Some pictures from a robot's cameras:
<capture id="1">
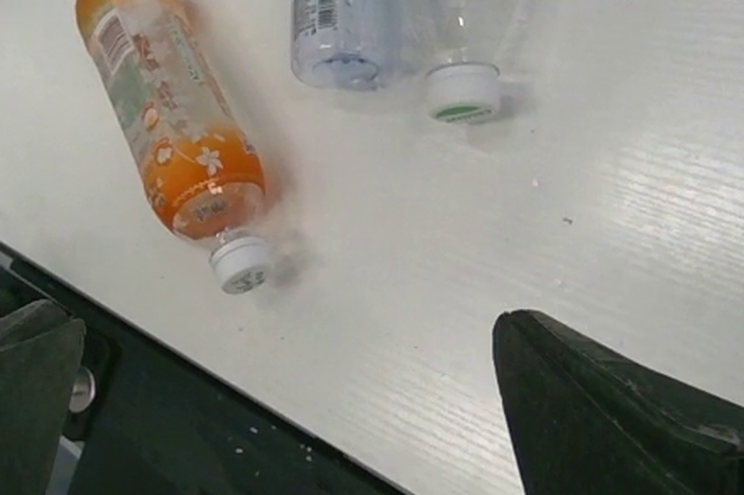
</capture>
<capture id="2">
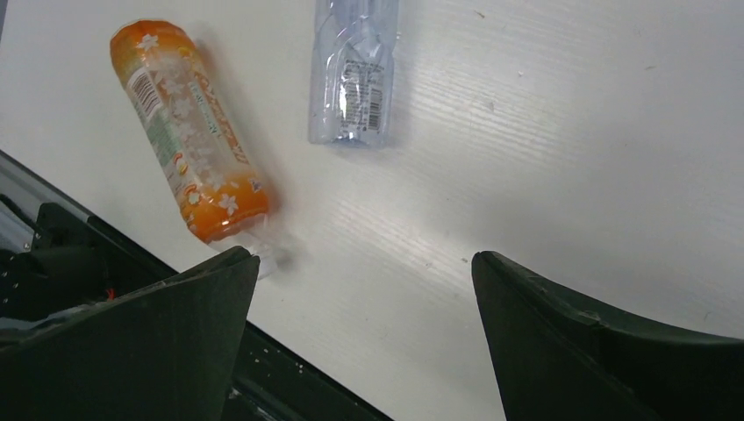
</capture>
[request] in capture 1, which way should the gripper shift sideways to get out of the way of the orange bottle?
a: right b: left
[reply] a
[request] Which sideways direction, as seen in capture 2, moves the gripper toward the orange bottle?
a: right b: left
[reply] b
